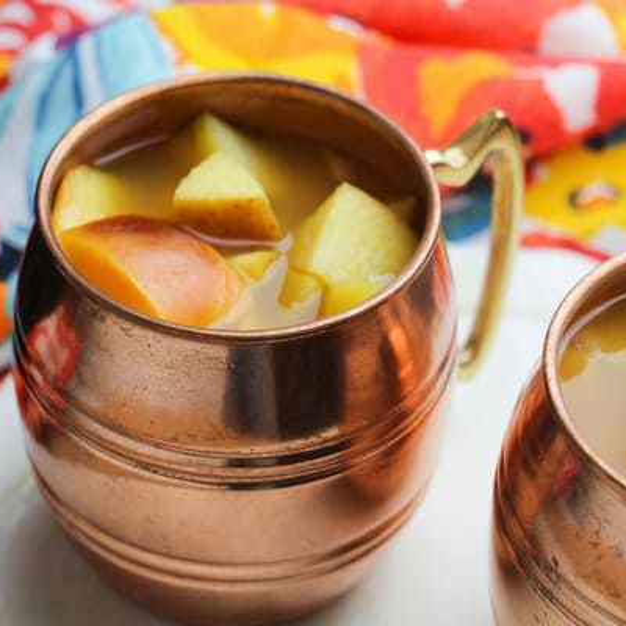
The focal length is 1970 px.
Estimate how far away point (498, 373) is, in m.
0.459
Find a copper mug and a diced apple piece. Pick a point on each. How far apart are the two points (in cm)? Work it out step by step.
Copper mug: pixel (249, 407), depth ~ 35.3 cm
Diced apple piece: pixel (154, 268), depth ~ 37.2 cm
Offset in the image plane ~ 3.1 cm
Depth offset = 37.2 - 35.3 = 1.9 cm
Straight-line distance = sqrt(offset in the image plane**2 + depth offset**2) = sqrt(3.1**2 + 1.9**2) = 3.6 cm
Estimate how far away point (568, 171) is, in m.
0.533
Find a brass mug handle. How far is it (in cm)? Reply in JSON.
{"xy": [503, 216], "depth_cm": 42.5}
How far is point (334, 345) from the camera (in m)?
0.353
